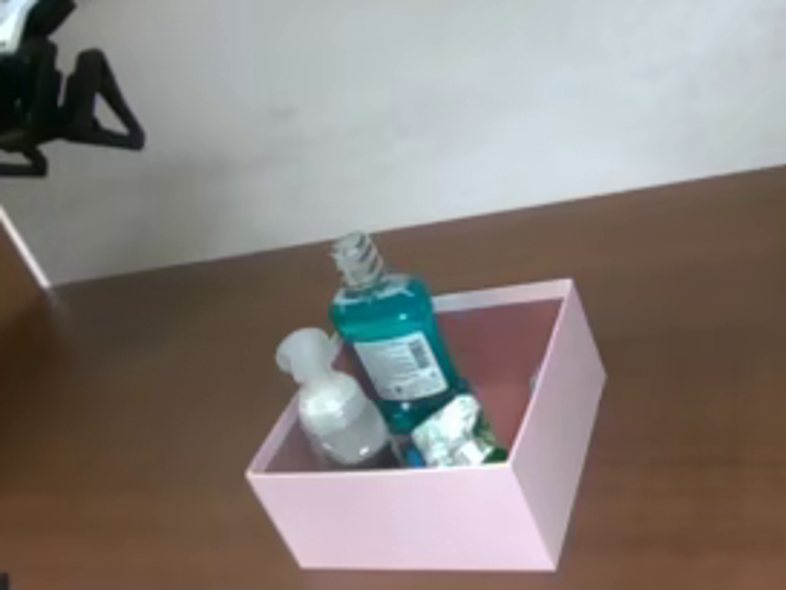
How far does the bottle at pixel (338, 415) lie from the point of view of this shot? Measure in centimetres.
About 59.8 centimetres
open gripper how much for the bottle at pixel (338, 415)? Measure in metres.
About 0.044 metres
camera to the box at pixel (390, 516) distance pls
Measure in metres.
About 0.592 metres
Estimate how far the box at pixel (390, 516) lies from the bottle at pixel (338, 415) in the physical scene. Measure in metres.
About 0.071 metres
